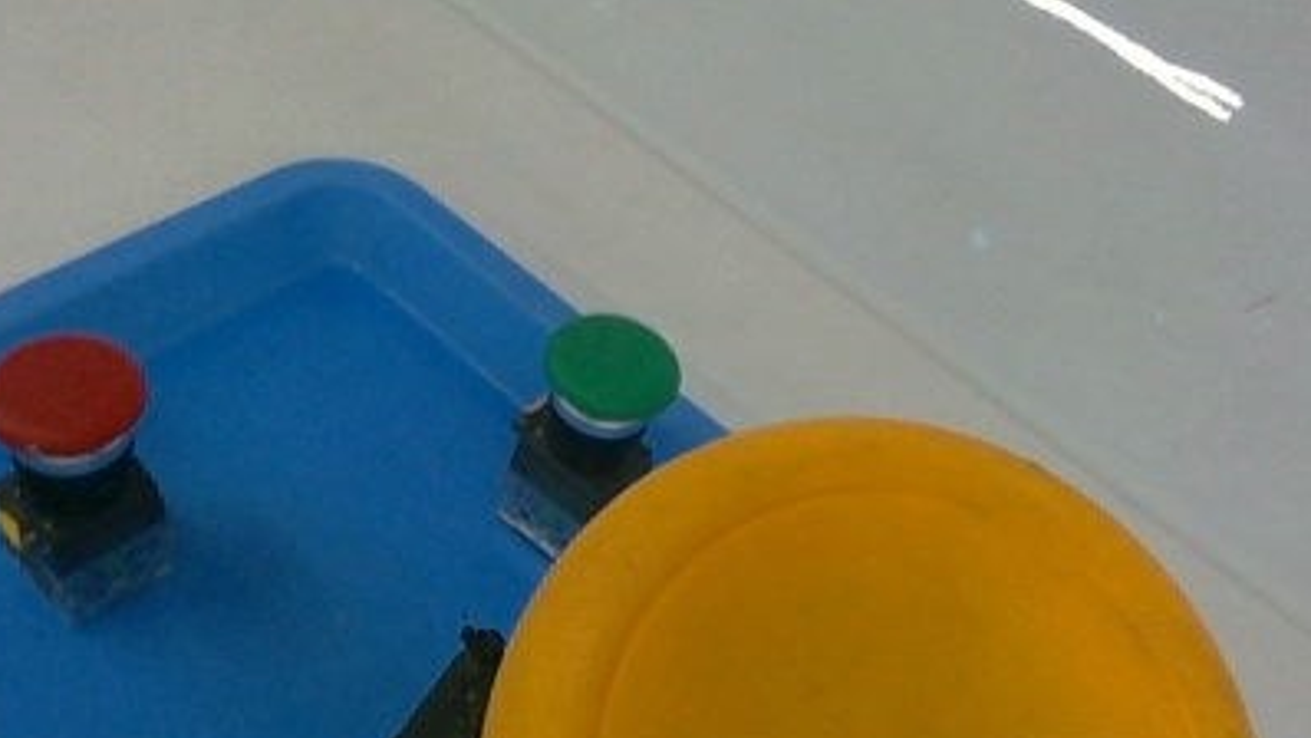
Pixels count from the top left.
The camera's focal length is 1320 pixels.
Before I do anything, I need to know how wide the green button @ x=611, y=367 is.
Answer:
3.6 cm
